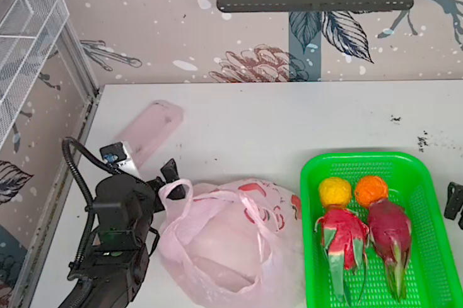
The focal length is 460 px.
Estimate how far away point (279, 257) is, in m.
0.764
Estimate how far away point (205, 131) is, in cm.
116.0
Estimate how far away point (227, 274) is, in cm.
89.0
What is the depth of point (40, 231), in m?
1.029
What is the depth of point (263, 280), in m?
0.765
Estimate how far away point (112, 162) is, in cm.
74.4
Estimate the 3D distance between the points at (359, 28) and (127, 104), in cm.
64.7
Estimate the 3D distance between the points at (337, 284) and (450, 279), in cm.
19.9
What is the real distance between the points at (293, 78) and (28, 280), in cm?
79.2
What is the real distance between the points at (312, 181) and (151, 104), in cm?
49.6
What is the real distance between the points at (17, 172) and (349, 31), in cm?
84.2
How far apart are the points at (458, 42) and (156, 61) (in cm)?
80.6
